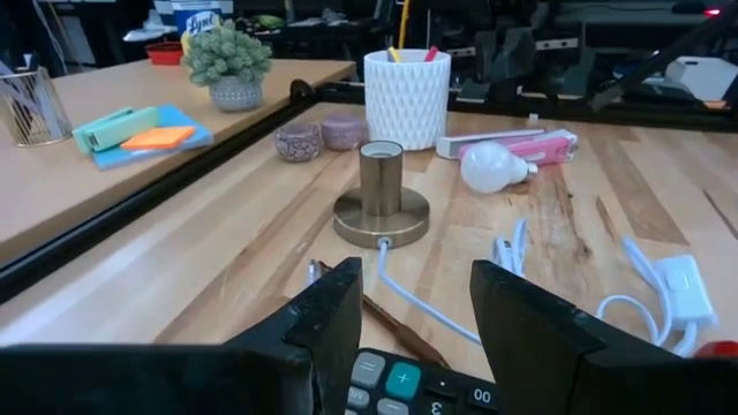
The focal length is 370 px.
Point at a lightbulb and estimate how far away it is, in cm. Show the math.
Pixel: (492, 168)
Endpoints: (462, 177), (515, 155)
Size in the image = √((515 - 462)² + (177 - 155)²) = 57 px
True size ≈ 6.2 cm
Distance = focal length · true size / size in the image = 370 · 6.2 / 57 = 40.2 cm
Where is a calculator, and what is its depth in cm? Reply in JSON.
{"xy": [400, 386], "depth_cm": 20.7}
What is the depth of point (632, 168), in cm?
47.7
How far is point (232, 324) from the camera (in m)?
0.27
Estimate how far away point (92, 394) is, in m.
0.04
